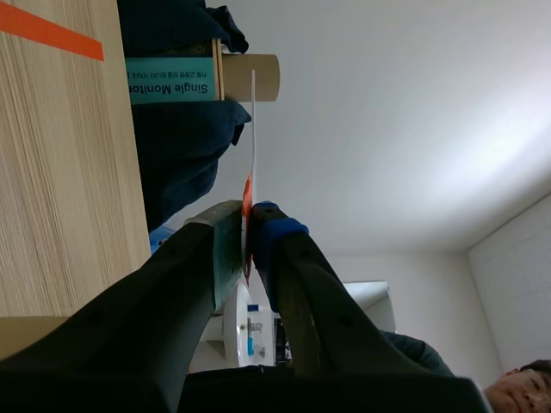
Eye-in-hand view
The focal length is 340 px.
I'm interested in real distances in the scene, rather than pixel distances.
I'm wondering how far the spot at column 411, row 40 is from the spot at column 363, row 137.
0.44 m

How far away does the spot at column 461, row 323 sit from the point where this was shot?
2.39 m

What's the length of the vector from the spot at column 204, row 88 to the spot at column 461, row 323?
2.57 m

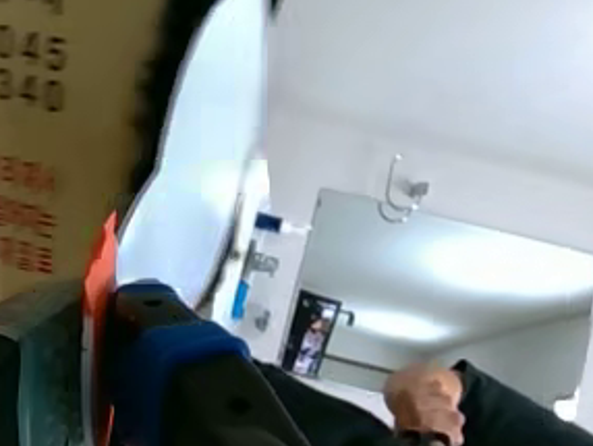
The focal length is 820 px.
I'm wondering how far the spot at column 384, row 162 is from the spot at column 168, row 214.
2.55 m

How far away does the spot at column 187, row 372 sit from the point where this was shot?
0.10 m

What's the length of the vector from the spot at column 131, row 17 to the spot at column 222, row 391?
0.07 m

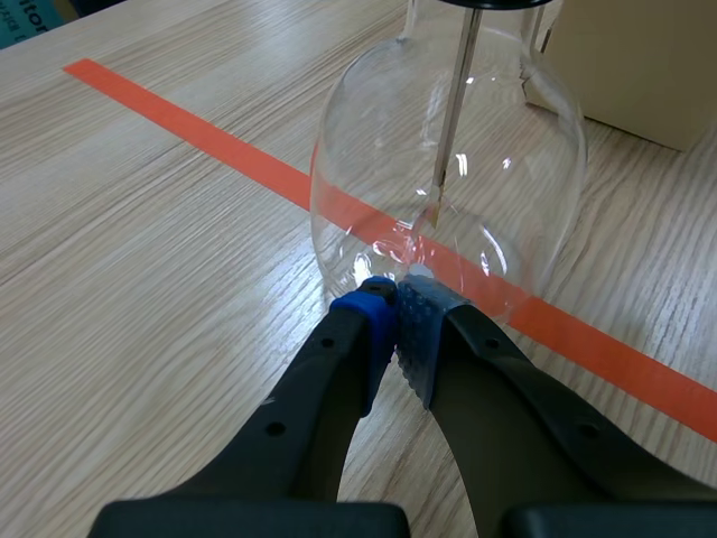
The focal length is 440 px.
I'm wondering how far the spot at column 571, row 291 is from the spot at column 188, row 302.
0.16 m

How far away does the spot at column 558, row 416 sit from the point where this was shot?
0.07 m

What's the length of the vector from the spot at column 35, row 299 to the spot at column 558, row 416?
0.21 m

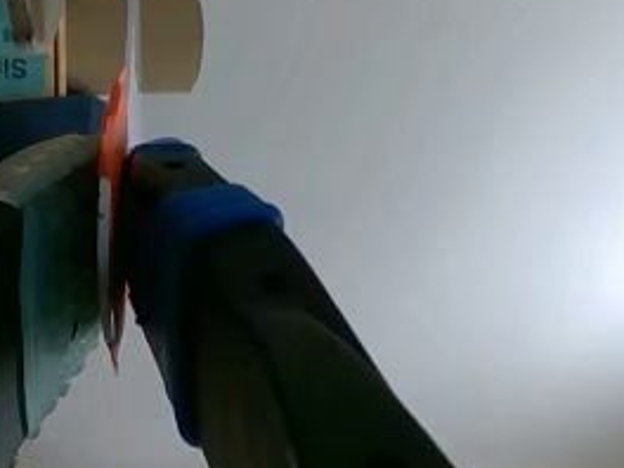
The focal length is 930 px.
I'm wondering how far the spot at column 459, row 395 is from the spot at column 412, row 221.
0.78 m

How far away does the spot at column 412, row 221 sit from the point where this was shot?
1.58 m

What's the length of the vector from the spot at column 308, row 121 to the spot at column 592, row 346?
0.99 m

